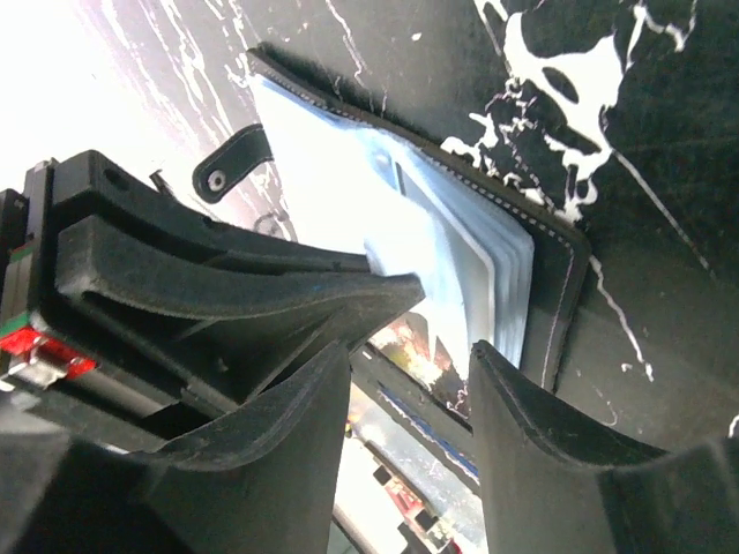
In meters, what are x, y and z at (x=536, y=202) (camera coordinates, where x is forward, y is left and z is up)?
(0.129, -0.044, 0.020)

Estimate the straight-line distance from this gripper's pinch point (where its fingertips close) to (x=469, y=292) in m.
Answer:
0.034

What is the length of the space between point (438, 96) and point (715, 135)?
71 millimetres

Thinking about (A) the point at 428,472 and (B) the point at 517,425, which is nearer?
(B) the point at 517,425

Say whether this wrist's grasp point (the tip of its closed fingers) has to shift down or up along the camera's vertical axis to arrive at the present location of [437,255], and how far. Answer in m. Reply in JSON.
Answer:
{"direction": "up", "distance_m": 0.026}

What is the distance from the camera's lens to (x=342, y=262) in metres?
0.185

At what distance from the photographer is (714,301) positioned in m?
0.103

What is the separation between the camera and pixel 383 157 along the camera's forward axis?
16.0 cm

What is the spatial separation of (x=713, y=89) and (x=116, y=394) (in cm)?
14.9

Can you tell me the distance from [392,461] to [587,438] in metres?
0.729

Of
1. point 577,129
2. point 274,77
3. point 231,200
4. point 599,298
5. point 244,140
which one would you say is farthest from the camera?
point 231,200

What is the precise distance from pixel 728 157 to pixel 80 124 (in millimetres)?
689

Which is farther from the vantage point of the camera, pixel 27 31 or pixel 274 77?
pixel 27 31

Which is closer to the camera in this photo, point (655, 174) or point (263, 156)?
point (655, 174)

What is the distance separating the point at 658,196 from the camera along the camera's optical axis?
0.321ft

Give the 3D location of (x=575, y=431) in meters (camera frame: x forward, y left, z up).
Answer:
(0.076, -0.033, -0.024)

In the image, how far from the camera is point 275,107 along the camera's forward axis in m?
0.199

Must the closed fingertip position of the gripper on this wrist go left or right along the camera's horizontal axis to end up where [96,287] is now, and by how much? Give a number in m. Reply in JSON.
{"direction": "left", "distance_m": 0.067}

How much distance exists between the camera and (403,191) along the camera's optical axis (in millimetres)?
159

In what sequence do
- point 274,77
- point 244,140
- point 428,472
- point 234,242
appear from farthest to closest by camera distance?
point 428,472 > point 244,140 > point 274,77 > point 234,242

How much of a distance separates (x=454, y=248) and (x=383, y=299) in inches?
1.72

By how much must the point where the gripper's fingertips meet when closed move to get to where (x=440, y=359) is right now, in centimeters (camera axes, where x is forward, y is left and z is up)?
(12.4, -3.4, -2.6)

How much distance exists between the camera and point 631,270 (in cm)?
11.7

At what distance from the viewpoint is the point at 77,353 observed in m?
0.121

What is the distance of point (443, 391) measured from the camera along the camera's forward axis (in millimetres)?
306

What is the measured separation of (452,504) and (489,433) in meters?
0.539

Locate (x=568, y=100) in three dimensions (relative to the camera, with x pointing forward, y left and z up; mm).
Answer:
(101, -42, 37)
